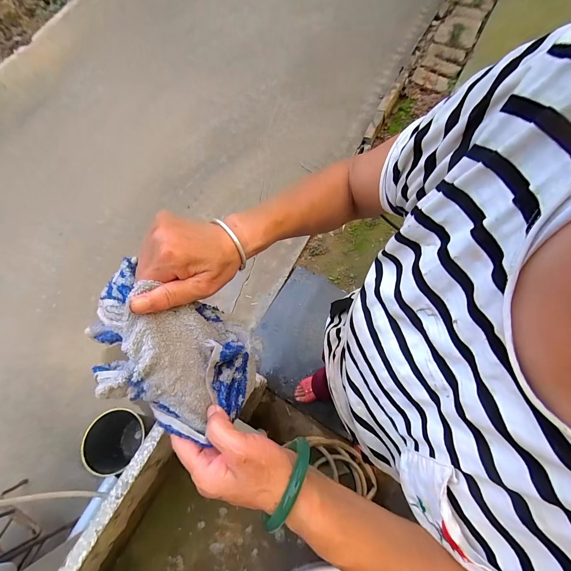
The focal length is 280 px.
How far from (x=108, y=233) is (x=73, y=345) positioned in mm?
682

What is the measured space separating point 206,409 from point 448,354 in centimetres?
22.0

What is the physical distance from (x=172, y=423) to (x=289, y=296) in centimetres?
120.7

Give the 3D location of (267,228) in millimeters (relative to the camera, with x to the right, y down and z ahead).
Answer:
(-20, -62, 299)

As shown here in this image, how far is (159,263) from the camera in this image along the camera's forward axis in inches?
9.01

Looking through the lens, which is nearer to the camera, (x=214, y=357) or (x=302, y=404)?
(x=214, y=357)

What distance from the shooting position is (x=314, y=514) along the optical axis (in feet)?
0.74

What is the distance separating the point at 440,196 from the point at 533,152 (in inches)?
2.21

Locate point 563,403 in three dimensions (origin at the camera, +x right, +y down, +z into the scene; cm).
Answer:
(15.0, 6.4, 14.9)

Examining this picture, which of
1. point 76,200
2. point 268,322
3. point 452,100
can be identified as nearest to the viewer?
point 452,100

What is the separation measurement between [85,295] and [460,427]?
1839mm

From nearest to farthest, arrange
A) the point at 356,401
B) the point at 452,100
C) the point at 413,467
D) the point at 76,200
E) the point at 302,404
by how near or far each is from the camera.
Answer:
the point at 452,100, the point at 413,467, the point at 356,401, the point at 302,404, the point at 76,200

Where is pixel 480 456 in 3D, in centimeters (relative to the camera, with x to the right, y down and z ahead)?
(14.0, 12.2, 19.8)

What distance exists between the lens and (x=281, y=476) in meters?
0.23

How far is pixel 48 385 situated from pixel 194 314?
1.55 metres

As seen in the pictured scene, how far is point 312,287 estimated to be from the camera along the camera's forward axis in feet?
4.81

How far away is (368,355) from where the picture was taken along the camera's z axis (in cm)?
29.9

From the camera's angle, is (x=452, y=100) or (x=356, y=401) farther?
(x=356, y=401)

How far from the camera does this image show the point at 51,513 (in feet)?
3.50

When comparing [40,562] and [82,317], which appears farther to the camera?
[82,317]

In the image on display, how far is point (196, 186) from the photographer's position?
1679mm

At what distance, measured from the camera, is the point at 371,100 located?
67.91 inches

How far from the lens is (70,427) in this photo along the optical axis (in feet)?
4.14
